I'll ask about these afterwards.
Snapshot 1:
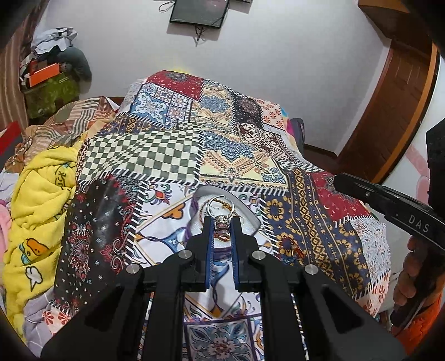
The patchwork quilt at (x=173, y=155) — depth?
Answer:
That's 28.6 cm.
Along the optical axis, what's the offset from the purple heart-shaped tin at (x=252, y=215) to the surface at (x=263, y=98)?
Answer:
121.3 cm more distance.
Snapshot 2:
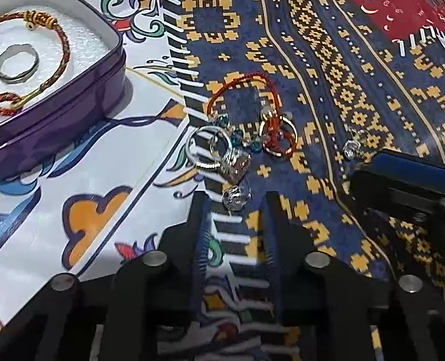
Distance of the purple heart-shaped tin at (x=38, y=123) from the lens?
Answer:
The depth is 9.7 cm.
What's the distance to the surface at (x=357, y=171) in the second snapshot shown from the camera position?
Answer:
It's 13.2 cm away.
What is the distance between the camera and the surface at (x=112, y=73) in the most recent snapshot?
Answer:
About 11.6 cm.
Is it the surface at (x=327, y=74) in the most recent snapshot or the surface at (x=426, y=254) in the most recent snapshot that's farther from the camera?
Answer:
The surface at (x=327, y=74) in the most recent snapshot is the more distant one.
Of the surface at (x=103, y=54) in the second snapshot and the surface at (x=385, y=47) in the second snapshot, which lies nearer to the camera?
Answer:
The closer one is the surface at (x=103, y=54) in the second snapshot.
